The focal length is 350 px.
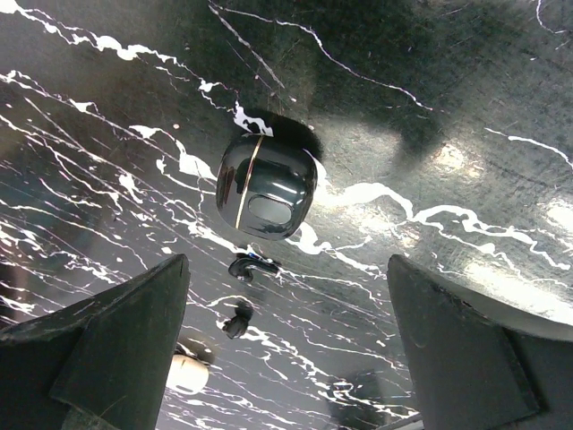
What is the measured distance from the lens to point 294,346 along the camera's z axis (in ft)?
0.935

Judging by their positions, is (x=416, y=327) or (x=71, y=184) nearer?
(x=416, y=327)

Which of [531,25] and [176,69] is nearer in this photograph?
[531,25]

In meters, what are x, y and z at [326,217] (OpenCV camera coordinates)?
(0.019, -0.001, 0.186)

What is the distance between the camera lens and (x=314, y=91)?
14.3 centimetres

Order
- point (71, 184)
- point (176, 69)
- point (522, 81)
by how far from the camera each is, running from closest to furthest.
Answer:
point (522, 81)
point (176, 69)
point (71, 184)

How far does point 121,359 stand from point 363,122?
0.121 metres

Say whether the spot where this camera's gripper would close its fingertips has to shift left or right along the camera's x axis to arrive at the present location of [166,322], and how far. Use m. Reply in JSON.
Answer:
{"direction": "left", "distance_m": 0.042}

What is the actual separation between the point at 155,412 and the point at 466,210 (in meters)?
0.153

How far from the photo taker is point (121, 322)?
0.091 meters

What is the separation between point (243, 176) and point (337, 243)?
72 millimetres

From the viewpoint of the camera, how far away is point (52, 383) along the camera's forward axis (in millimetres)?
65

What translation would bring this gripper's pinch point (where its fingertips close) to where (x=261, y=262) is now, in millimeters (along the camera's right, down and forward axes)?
(-16, 8, 72)

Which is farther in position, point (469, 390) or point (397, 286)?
point (397, 286)

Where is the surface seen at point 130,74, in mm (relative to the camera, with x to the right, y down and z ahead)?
(-72, -65, 156)

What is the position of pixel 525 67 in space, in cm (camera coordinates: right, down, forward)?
(8.2, -5.2, 12.0)

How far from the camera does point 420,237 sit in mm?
181

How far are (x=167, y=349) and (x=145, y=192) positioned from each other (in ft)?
0.358

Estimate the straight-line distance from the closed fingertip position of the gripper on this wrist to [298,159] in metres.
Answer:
0.045

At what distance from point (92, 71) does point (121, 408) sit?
5.63 inches

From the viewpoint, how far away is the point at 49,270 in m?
0.294

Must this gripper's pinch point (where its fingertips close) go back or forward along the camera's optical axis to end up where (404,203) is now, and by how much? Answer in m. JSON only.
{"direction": "forward", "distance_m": 0.020}

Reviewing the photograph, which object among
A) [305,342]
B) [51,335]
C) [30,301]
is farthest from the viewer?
[30,301]

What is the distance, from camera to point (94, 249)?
25.7 cm

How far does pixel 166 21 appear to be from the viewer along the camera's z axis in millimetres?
137

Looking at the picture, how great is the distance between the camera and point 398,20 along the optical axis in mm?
120

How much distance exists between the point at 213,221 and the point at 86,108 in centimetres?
8.7
